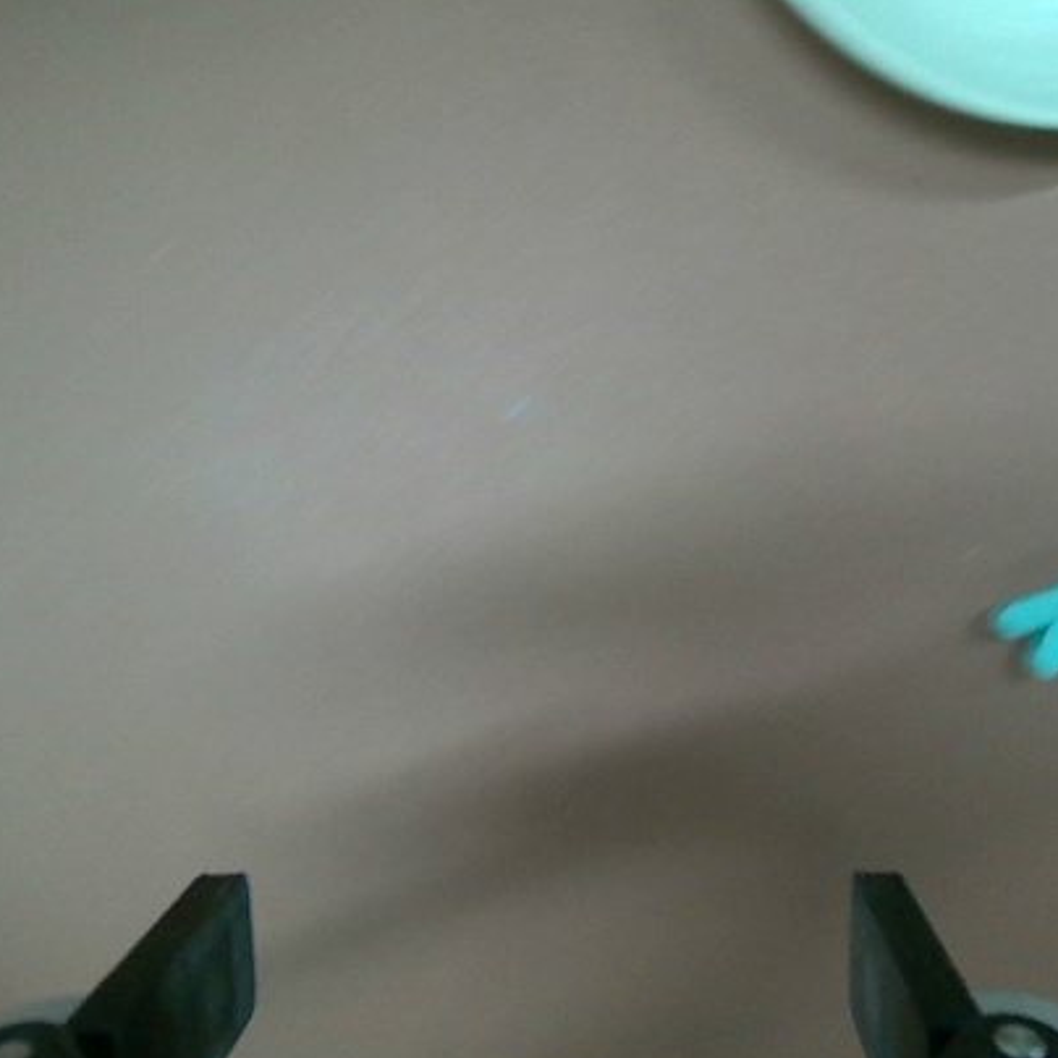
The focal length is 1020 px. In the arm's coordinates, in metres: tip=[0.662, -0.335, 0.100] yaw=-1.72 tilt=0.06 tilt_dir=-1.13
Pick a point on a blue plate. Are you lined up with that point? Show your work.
Blue plate: pixel (1056, 1)
Where the gripper would land: (560, 720)
Error right in the image ≈ 0.139 m
Error up in the image ≈ 0.191 m
Image right, in the arm's axes = (cos(yaw), sin(yaw)) = (cos(-1.72), sin(-1.72)) = (-0.149, -0.989)
Image up, in the arm's axes = (-sin(yaw), cos(yaw)) = (0.989, -0.149)
Move = error right × image right + error up × image up = 0.139 × (-0.149, -0.989) + 0.191 × (0.989, -0.149) = (0.168, -0.166) m
New position = tip + move = (0.662, -0.335) + (0.168, -0.166) = (0.830, -0.501) m
Distance to move = √(0.168² + (-0.166)²) = 0.236 m
Lined up (within 0.02 m)? 0.236 ≥ 0.02, so no
